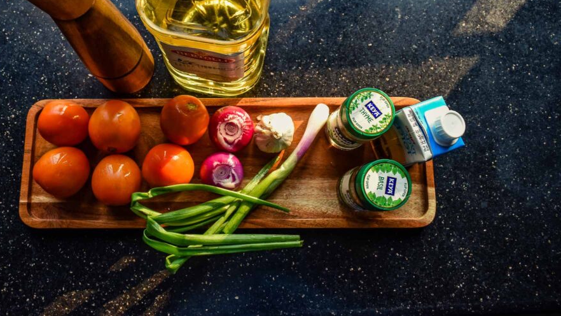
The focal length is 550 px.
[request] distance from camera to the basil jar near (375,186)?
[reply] 55.5 cm
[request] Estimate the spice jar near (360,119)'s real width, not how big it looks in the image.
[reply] 4.9 cm
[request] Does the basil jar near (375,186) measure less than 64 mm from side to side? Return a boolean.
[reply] True
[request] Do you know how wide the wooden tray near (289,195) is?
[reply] 14.0 cm
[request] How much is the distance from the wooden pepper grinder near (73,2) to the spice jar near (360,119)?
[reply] 29.6 cm
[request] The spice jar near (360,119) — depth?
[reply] 55.6 cm
